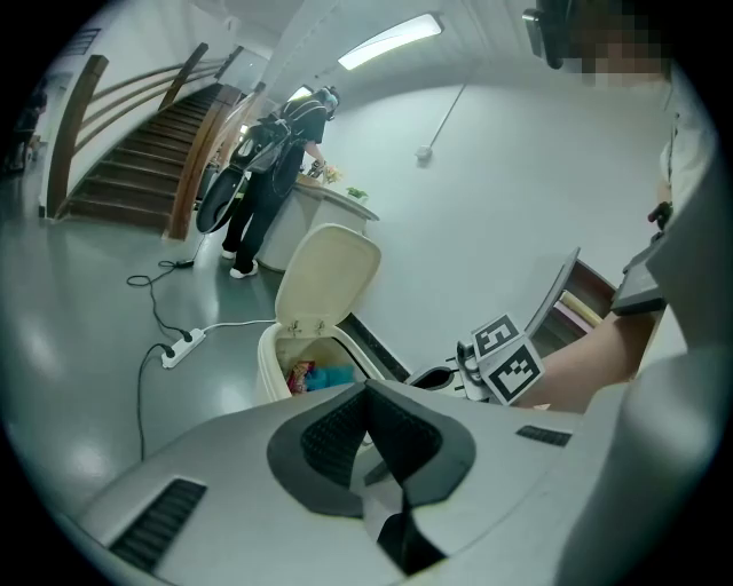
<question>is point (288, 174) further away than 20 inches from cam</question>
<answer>yes</answer>
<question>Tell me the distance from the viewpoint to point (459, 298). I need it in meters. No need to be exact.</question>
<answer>0.86 meters</answer>
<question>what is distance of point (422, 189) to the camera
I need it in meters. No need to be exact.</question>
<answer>1.04 meters</answer>
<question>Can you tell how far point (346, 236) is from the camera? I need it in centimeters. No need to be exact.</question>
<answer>32 centimeters</answer>
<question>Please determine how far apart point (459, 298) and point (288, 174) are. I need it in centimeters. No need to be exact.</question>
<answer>130 centimeters</answer>
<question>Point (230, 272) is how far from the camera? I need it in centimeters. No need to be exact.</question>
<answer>106 centimeters</answer>
